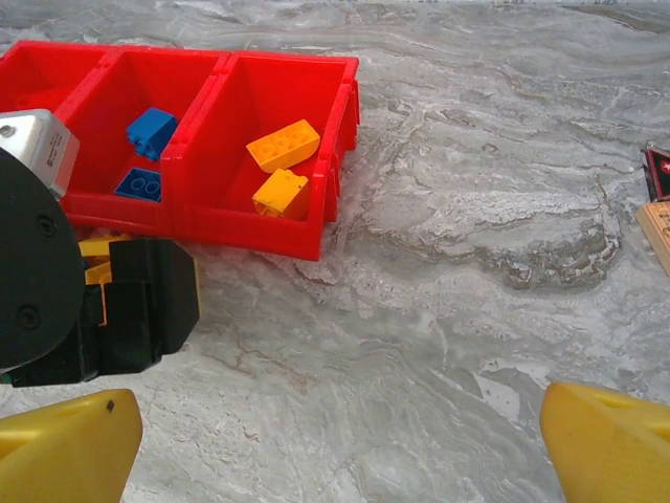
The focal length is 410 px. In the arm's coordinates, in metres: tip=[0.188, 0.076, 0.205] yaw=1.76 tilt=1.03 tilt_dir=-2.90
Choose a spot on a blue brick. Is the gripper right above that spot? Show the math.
Blue brick: pixel (150, 133)
Spot straight below the gripper: (369, 479)
Gap right in the picture ≈ -0.193 m
Gap up in the picture ≈ 0.293 m
Picture right, in the arm's axes = (cos(yaw), sin(yaw)) = (cos(1.76), sin(1.76)) = (-0.188, 0.982)
Picture up, in the arm's axes = (-sin(yaw), cos(yaw)) = (-0.982, -0.188)
Move = gap right × picture right + gap up × picture up = -0.193 × (-0.188, 0.982) + 0.293 × (-0.982, -0.188) = (-0.251, -0.245) m
Goal = tip + move = (0.188, 0.076) + (-0.251, -0.245) = (-0.063, -0.169) m
Distance to move = √((-0.251)² + (-0.245)²) = 0.351 m
Lined up (within 0.02 m)? 0.351 ≥ 0.02, so no
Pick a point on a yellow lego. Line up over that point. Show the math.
Yellow lego: pixel (287, 147)
Spot straight below the gripper: (369, 479)
Gap right in the picture ≈ -0.059 m
Gap up in the picture ≈ 0.270 m
Picture right, in the arm's axes = (cos(yaw), sin(yaw)) = (cos(1.76), sin(1.76)) = (-0.188, 0.982)
Picture up, in the arm's axes = (-sin(yaw), cos(yaw)) = (-0.982, -0.188)
Move = gap right × picture right + gap up × picture up = -0.059 × (-0.188, 0.982) + 0.270 × (-0.982, -0.188) = (-0.254, -0.109) m
Goal = tip + move = (0.188, 0.076) + (-0.254, -0.109) = (-0.066, -0.033) m
Distance to move = √((-0.254)² + (-0.109)²) = 0.276 m
Lined up to begin with (within 0.02 m)? 0.276 ≥ 0.02, so no
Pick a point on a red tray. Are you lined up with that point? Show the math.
Red tray: pixel (228, 99)
Spot straight below the gripper: (369, 479)
Gap right in the picture ≈ -0.105 m
Gap up in the picture ≈ 0.292 m
Picture right, in the arm's axes = (cos(yaw), sin(yaw)) = (cos(1.76), sin(1.76)) = (-0.188, 0.982)
Picture up, in the arm's axes = (-sin(yaw), cos(yaw)) = (-0.982, -0.188)
Move = gap right × picture right + gap up × picture up = -0.105 × (-0.188, 0.982) + 0.292 × (-0.982, -0.188) = (-0.267, -0.158) m
Goal = tip + move = (0.188, 0.076) + (-0.267, -0.158) = (-0.079, -0.082) m
Distance to move = √((-0.267)² + (-0.158)²) = 0.310 m
Lined up (within 0.02 m)? 0.310 ≥ 0.02, so no
